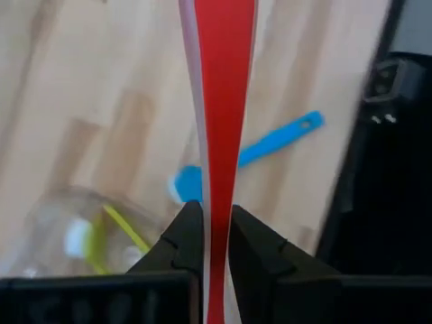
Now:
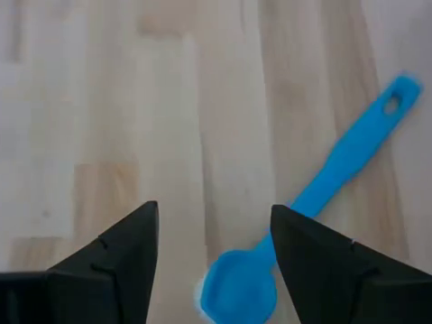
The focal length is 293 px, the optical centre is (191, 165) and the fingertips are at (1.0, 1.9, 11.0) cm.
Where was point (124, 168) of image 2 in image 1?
[152, 101]
